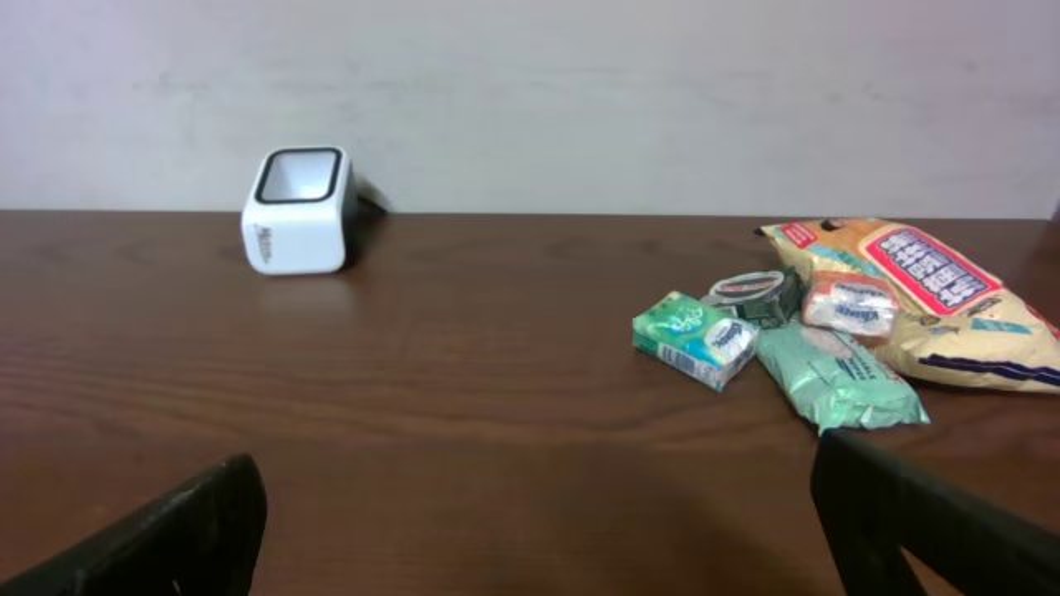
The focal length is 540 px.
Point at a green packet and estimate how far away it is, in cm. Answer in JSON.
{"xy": [689, 333], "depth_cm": 37.2}
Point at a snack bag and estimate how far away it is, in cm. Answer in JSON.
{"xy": [973, 340], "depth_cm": 32.3}
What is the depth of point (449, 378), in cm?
37.4
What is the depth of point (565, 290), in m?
0.47
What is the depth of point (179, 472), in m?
0.30
